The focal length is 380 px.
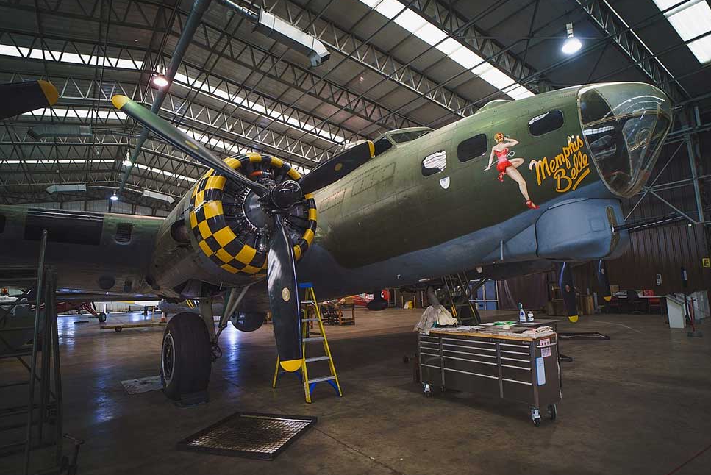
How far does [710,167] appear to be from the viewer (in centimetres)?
2121

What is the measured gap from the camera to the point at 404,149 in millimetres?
6189

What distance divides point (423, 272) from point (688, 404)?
12.2ft

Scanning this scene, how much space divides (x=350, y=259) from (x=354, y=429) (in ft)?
10.1

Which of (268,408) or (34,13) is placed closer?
(268,408)

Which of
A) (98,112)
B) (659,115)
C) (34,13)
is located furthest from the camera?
(98,112)

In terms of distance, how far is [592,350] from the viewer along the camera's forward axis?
921 cm

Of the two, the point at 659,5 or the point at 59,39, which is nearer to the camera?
the point at 659,5

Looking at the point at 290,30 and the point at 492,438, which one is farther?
the point at 290,30

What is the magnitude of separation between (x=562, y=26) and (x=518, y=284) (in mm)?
15964

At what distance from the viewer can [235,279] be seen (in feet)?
17.3

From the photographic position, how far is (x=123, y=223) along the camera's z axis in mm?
6533

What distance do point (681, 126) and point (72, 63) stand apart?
30.7m

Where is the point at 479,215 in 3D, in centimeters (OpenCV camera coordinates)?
(165, -29, 505)

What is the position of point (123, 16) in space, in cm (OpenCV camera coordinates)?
(-886, -843, 1474)

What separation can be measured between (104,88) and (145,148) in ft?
28.3

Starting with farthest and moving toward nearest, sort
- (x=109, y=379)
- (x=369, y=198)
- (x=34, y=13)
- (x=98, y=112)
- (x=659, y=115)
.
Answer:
(x=98, y=112) > (x=34, y=13) > (x=109, y=379) > (x=369, y=198) > (x=659, y=115)

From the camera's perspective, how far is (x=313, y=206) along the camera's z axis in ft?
18.9

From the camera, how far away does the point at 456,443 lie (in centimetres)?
380

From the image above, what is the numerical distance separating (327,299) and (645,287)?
2197 cm

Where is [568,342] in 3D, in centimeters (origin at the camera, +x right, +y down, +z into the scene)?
(614, 302, 1091)

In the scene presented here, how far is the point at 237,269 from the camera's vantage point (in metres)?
5.04

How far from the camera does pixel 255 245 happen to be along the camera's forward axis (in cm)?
509
